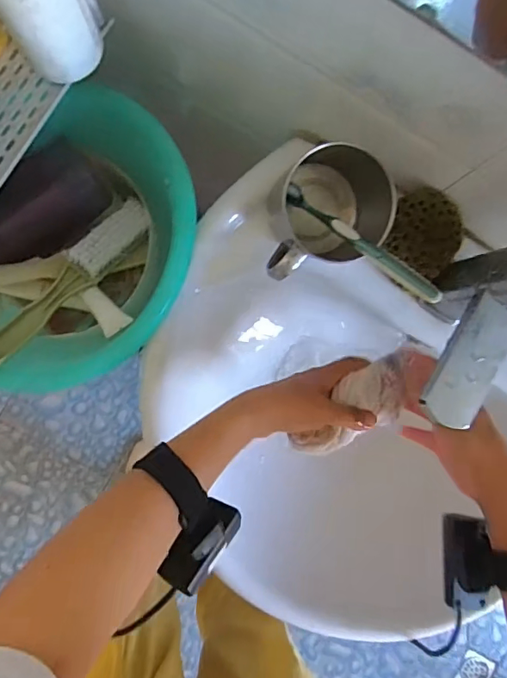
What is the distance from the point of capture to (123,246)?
0.500 meters

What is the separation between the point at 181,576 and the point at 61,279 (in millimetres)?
295

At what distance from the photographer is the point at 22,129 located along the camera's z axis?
1.367ft

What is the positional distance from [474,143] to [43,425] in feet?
3.572

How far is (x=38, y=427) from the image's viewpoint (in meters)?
1.155

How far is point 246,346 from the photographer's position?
538mm

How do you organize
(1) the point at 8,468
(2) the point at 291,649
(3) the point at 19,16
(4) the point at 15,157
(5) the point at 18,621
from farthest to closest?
(1) the point at 8,468, (2) the point at 291,649, (4) the point at 15,157, (3) the point at 19,16, (5) the point at 18,621

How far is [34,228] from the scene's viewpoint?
0.481 m

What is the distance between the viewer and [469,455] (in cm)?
37.8

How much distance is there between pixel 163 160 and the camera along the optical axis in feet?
1.512

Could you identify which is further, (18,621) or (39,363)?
(39,363)

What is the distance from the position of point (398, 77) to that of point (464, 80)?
4.9 centimetres

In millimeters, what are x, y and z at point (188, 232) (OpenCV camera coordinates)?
(-60, -99, 451)

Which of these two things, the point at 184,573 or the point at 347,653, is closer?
the point at 184,573

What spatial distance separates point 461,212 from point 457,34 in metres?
0.225

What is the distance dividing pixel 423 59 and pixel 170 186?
0.815ft

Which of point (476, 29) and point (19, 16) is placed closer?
point (19, 16)

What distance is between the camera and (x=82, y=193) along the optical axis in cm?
48.6

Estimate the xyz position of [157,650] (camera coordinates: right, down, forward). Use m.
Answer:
(-0.107, 0.347, 0.560)

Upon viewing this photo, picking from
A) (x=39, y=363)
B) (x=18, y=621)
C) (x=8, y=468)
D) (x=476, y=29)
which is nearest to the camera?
(x=18, y=621)

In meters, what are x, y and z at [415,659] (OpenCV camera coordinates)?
(0.414, 0.817, 1.261)

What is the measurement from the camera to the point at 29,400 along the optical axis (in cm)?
114.6

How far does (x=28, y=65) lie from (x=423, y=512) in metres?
0.565
